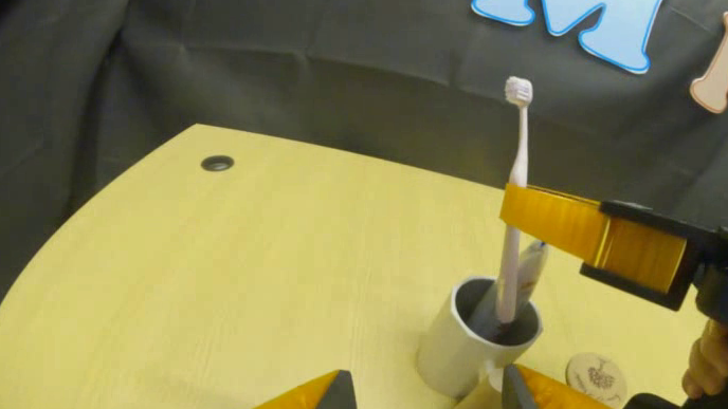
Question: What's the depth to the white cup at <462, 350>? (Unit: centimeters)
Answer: 22

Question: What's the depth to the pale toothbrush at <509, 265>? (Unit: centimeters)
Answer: 20

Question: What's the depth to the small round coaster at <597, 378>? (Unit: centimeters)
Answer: 26

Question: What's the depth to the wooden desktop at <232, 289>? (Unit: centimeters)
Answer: 32

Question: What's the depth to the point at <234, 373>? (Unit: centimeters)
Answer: 24

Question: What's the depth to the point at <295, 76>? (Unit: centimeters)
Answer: 65

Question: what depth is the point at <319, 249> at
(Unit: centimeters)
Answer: 41

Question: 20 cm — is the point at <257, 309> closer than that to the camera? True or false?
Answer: false

